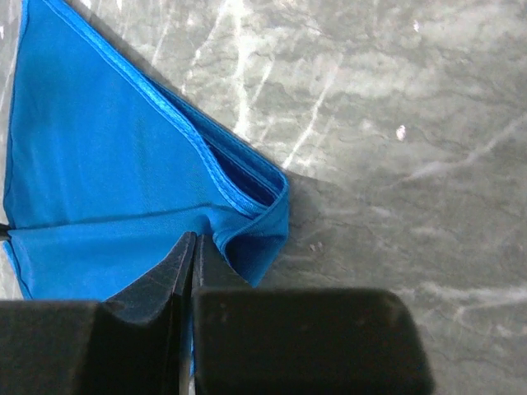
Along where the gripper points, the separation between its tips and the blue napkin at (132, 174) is 4.8 centimetres.
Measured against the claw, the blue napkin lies left.
